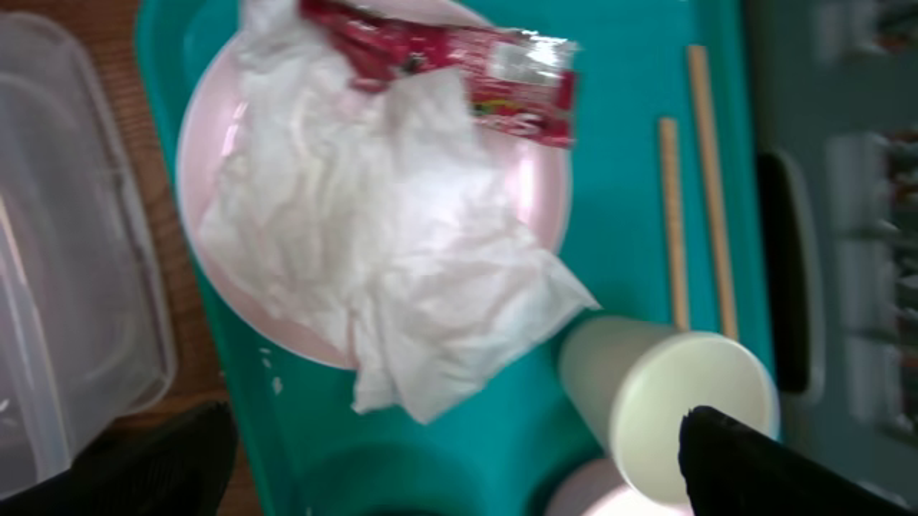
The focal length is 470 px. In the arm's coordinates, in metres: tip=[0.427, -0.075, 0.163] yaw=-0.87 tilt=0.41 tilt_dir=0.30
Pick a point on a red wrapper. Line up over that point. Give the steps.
Red wrapper: pixel (511, 62)
Going straight down, the gripper lands at: (412, 308)
Offset right in the picture ~ 0.045 m
Offset up in the picture ~ 0.115 m
Picture right, in the arm's axes = (cos(yaw), sin(yaw)) = (cos(-0.87), sin(-0.87)) = (0.645, -0.764)
Picture up, in the arm's axes = (-sin(yaw), cos(yaw)) = (0.764, 0.645)
Move = offset right * picture right + offset up * picture up = 0.045 * (0.645, -0.764) + 0.115 * (0.764, 0.645) = (0.117, 0.040) m
Goal = tip + move = (0.427, -0.075) + (0.117, 0.040) = (0.544, -0.035) m
Length of the move = sqrt(0.117**2 + 0.040**2) = 0.124 m
Lined up before the move (within 0.02 m)? 0.124 >= 0.02, so no
